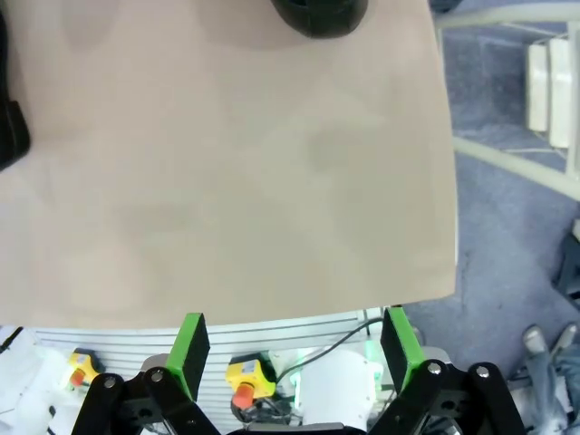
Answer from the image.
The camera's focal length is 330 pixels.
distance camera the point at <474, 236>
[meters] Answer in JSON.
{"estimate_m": 1.263}

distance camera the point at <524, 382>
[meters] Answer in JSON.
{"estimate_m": 1.636}

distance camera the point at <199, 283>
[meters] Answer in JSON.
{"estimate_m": 0.386}

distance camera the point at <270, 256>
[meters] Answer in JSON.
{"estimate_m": 0.357}

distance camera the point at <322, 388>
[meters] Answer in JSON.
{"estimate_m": 0.526}

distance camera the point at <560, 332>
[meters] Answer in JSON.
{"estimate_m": 1.467}

